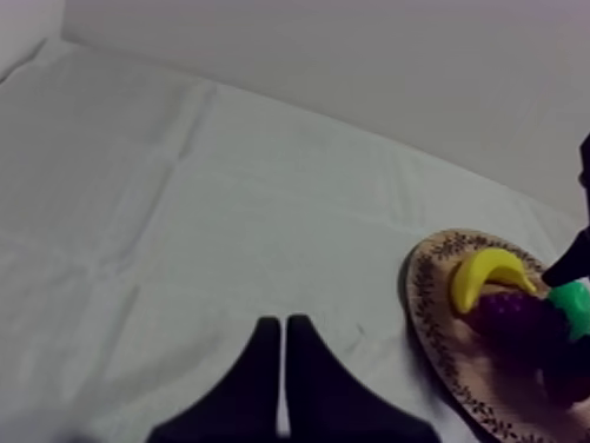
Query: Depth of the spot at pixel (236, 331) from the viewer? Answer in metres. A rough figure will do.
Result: 0.34 m
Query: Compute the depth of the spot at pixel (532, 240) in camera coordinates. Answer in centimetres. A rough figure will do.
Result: 64 cm
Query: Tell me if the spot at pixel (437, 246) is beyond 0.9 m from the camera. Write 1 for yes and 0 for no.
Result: 0
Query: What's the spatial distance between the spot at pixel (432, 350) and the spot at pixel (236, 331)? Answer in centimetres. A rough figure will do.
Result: 17 cm
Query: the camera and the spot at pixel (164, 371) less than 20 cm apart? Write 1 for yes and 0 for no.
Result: 0
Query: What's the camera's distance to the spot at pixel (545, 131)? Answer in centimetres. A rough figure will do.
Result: 69 cm
